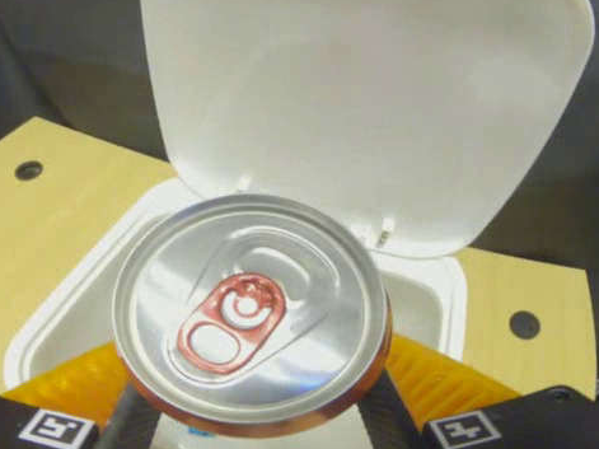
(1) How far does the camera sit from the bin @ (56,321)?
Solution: Around 0.167 meters
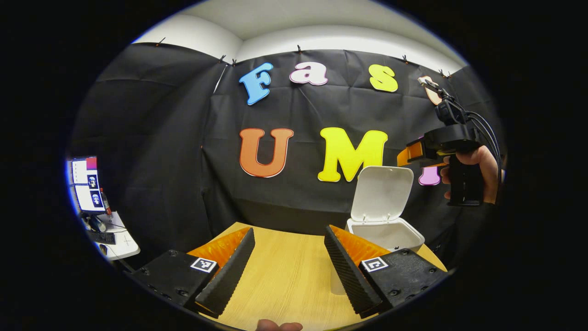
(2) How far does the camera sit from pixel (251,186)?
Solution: Around 0.688 meters
